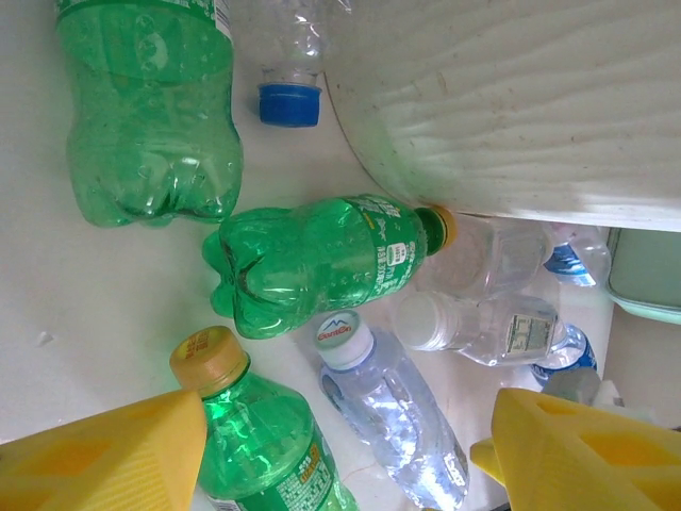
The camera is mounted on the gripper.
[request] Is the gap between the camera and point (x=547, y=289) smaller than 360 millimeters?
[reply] No.
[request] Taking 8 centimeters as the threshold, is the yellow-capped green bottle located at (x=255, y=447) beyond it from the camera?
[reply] Yes.
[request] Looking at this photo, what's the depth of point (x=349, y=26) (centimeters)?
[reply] Point (x=349, y=26) sits about 20.3 centimeters away.
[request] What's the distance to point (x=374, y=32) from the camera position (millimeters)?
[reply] Point (x=374, y=32) sits about 213 millimeters away.
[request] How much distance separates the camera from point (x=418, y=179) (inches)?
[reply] That's 10.0 inches.
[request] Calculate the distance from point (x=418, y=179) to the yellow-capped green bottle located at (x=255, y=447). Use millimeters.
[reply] My estimate is 170 millimeters.
